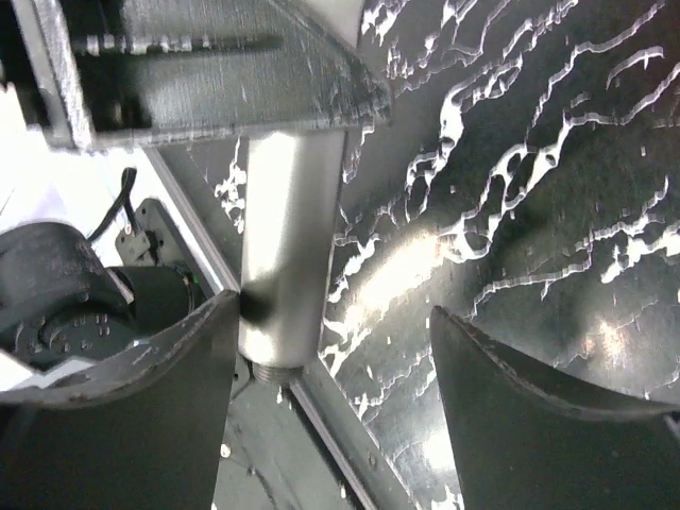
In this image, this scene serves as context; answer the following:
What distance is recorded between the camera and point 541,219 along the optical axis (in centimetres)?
23.7

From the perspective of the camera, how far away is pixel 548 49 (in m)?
0.236

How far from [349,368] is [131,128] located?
22.4 cm

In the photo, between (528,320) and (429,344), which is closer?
(528,320)

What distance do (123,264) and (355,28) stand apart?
353 mm

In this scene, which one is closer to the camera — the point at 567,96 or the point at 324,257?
the point at 324,257

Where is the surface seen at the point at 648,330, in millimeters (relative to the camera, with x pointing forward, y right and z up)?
(212, 157, -37)

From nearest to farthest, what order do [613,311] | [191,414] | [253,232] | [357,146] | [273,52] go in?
[191,414] → [273,52] → [253,232] → [613,311] → [357,146]

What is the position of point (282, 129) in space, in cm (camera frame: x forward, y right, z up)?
(11.6, -1.7, 3.6)

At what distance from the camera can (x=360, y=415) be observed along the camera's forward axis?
0.945 ft

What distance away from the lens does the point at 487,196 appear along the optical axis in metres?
0.251

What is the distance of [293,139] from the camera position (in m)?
0.122

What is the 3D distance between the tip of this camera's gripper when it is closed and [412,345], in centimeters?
13.6

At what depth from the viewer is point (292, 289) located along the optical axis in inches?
5.34

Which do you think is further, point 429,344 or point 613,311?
point 429,344

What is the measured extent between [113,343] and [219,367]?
201 millimetres

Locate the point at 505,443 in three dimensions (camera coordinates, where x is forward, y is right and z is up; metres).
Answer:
(0.079, 0.031, -0.035)

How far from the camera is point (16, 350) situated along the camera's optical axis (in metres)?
0.231

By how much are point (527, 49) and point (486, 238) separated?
113mm

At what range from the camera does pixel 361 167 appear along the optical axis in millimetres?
291

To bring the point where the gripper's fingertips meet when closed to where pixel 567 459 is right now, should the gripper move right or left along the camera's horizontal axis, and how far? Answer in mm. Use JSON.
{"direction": "right", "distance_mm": 33}

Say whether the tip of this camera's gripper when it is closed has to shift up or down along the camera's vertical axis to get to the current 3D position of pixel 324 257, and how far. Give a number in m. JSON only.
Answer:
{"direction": "up", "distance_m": 0.020}

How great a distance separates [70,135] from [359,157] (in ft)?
0.690

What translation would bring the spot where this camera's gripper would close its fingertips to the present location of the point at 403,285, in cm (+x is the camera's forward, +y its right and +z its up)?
(12.6, 4.1, 0.2)

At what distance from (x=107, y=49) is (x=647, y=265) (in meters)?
0.248

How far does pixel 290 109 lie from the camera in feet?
0.377

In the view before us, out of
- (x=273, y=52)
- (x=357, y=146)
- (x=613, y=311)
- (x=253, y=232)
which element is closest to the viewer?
(x=273, y=52)
